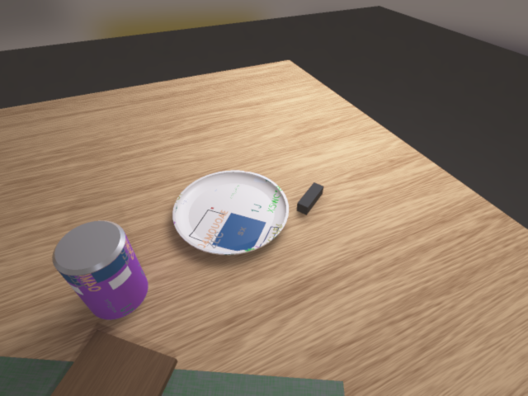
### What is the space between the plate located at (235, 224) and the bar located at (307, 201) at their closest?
0.6 inches

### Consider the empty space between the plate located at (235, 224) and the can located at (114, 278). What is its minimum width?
2.8 inches

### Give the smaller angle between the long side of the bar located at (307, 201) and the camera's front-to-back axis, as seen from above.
32°

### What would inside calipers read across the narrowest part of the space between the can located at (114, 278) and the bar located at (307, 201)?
10.1 inches

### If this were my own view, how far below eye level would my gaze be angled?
44°

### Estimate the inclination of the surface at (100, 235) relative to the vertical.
90°

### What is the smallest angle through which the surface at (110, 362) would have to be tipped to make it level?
0°

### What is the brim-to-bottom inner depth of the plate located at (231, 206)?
0.5 inches

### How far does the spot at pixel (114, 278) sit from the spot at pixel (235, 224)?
8.0 inches

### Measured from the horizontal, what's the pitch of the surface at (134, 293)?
90°

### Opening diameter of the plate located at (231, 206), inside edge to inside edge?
7.2 inches

